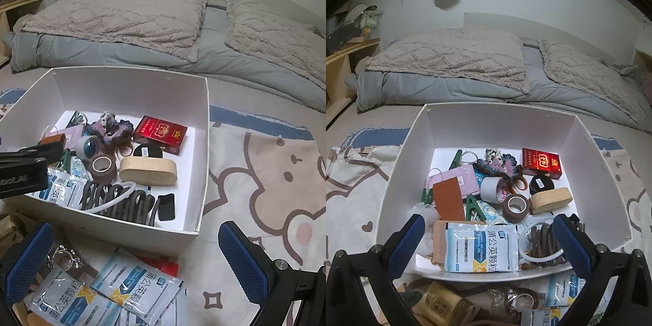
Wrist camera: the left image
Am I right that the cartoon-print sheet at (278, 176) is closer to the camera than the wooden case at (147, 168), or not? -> No
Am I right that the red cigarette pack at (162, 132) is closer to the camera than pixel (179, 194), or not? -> No
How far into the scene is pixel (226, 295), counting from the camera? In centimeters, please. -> 20.7 centimeters
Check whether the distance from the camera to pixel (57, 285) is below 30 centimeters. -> Yes
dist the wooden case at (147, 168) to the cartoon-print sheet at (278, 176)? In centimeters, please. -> 26.1 centimeters
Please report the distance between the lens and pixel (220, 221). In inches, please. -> 11.0 inches
